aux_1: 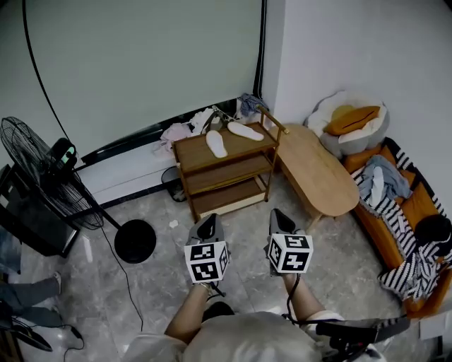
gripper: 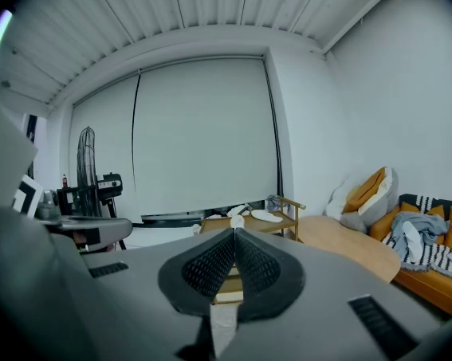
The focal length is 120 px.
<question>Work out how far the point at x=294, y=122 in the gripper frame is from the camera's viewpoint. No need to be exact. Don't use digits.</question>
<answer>one hundred six centimetres</answer>
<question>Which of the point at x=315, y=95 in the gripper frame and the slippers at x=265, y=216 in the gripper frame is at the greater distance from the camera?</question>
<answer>the point at x=315, y=95 in the gripper frame</answer>
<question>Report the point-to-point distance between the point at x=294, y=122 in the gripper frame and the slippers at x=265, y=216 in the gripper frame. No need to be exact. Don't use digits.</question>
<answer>ninety-nine centimetres</answer>
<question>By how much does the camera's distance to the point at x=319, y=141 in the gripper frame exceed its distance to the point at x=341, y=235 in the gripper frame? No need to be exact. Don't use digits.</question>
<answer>forty centimetres</answer>
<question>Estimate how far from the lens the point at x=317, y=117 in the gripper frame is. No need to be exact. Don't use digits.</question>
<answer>one hundred six centimetres</answer>
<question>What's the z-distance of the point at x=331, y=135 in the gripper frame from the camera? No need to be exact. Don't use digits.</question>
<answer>one hundred nine centimetres</answer>
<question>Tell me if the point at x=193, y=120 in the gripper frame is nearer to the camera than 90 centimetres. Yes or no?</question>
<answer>no</answer>
